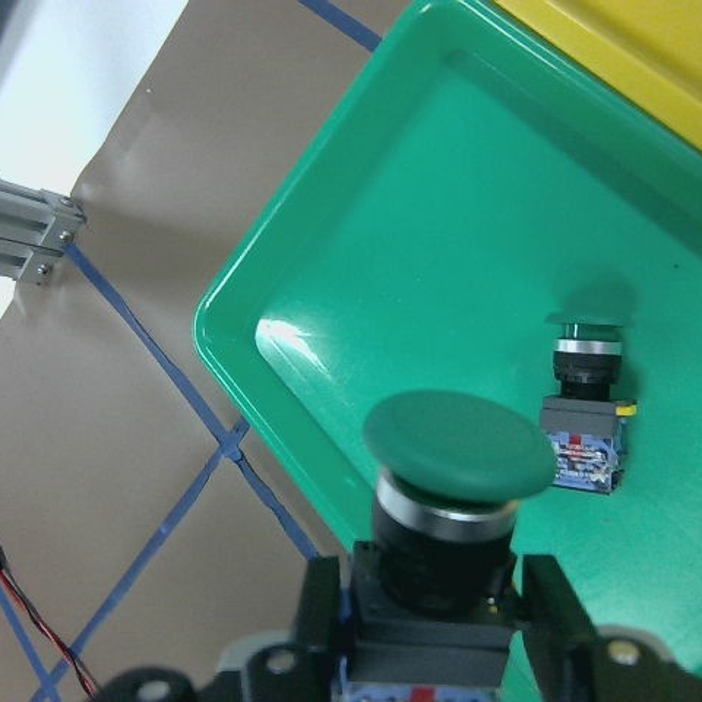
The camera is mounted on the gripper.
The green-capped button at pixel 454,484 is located 1.8 inches from the end effector's fingertips.
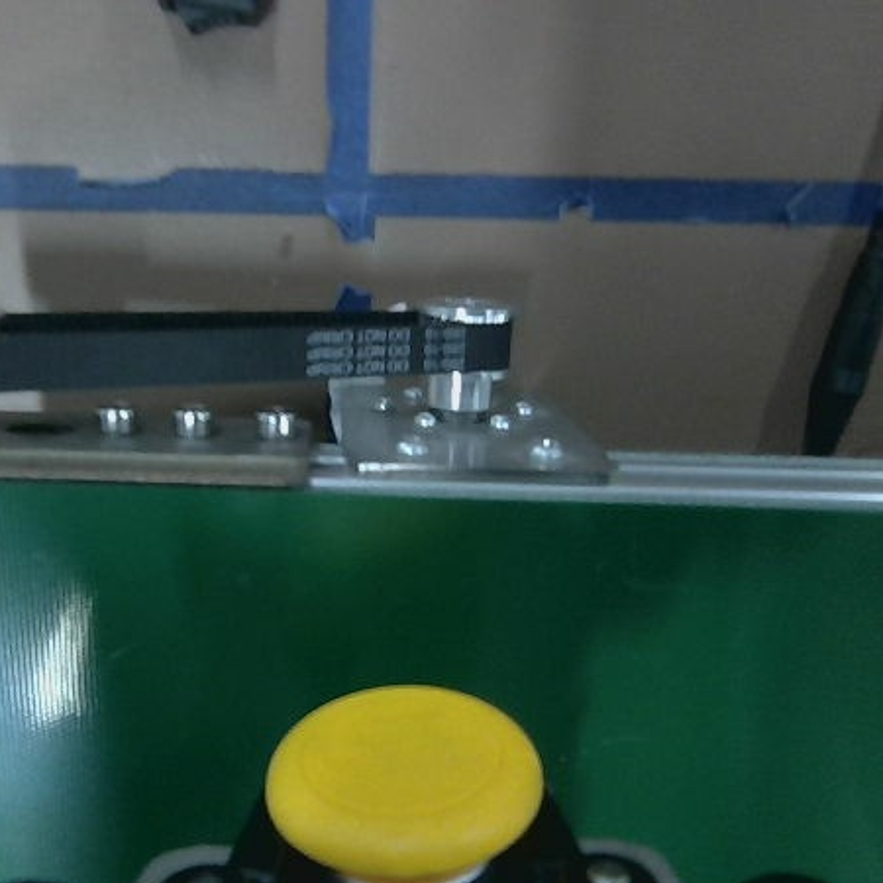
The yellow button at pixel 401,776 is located 1.6 inches from the end effector's fingertips.
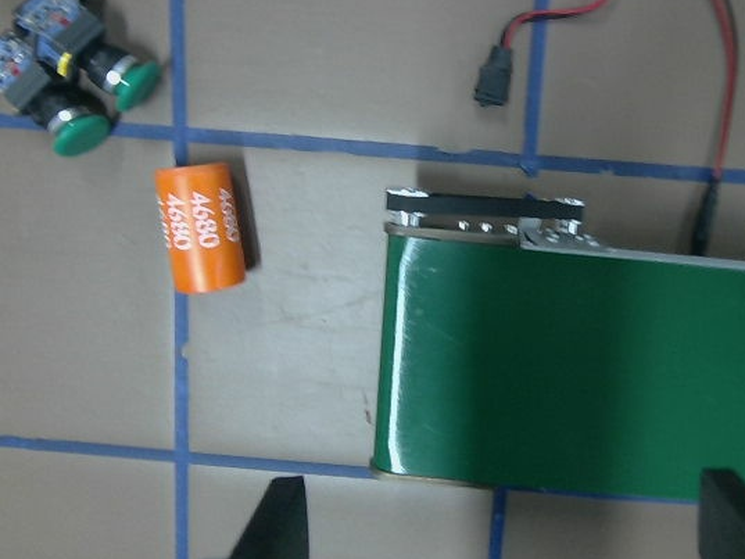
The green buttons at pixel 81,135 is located 15.3 inches from the end effector's fingertips.
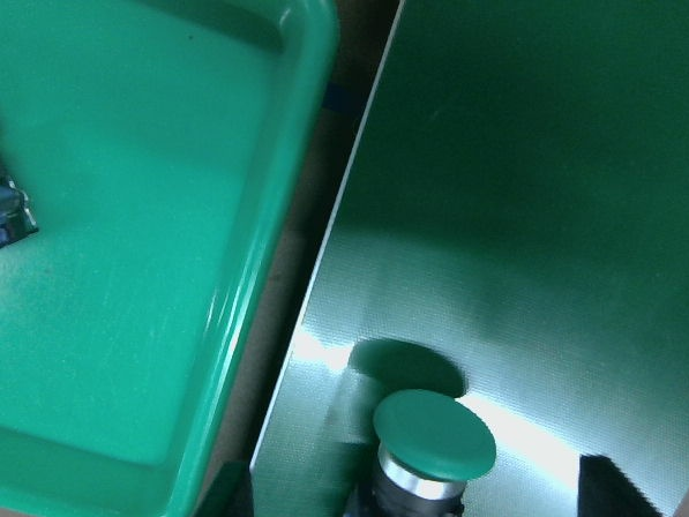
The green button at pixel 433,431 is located 0.6 inches from the end effector's fingertips.
